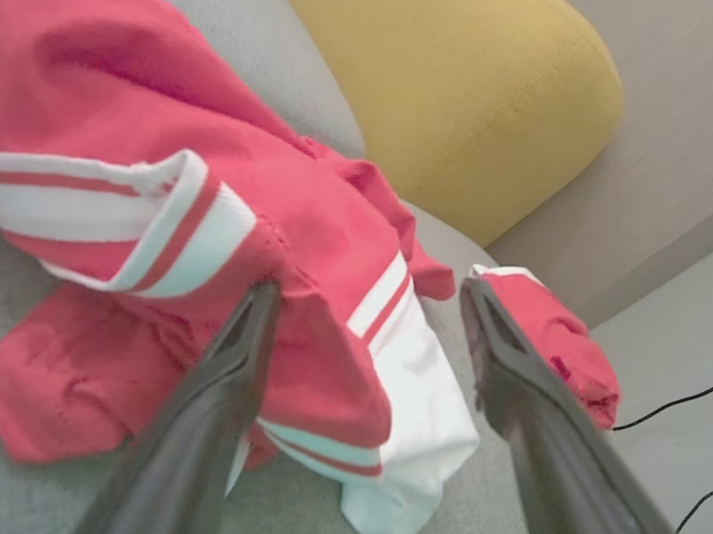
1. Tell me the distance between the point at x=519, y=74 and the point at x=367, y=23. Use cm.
Close to 28.3 cm.
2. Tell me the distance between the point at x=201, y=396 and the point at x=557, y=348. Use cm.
Close to 36.0 cm.
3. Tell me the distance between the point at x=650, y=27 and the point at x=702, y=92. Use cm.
Close to 16.2 cm.
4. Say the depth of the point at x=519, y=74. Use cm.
60.0 cm or so.
